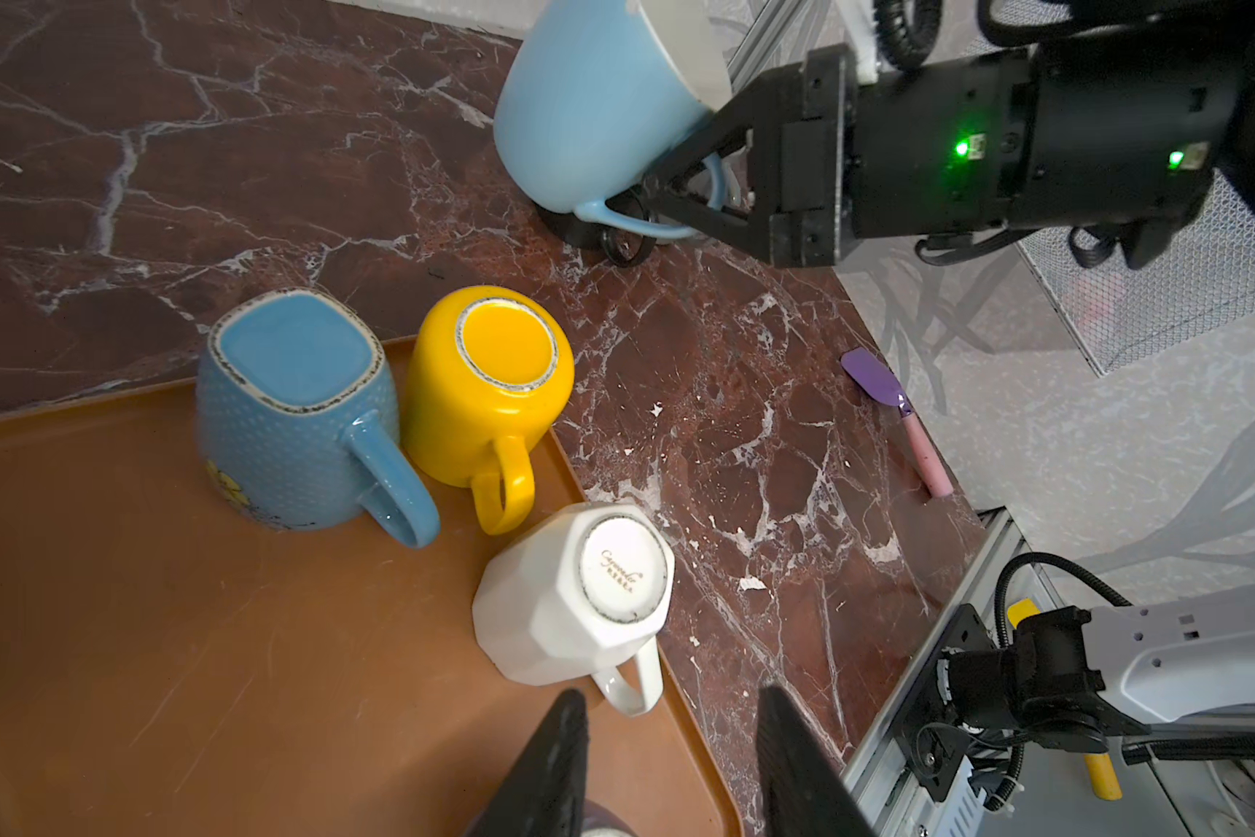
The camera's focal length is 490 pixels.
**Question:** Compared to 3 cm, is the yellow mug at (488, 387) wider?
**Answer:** Yes.

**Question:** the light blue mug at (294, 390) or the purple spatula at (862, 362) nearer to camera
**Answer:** light blue mug

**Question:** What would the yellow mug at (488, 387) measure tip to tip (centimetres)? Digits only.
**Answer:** 11.3

